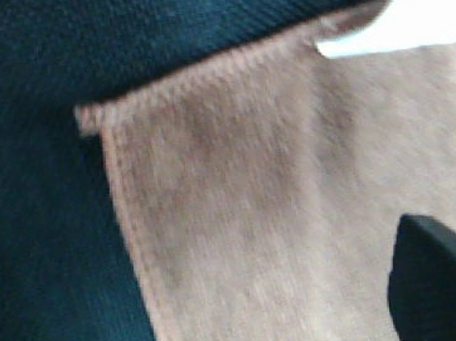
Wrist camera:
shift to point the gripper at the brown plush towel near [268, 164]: right 1.7 centimetres and up 1.2 centimetres
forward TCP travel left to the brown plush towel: 1.7 centimetres
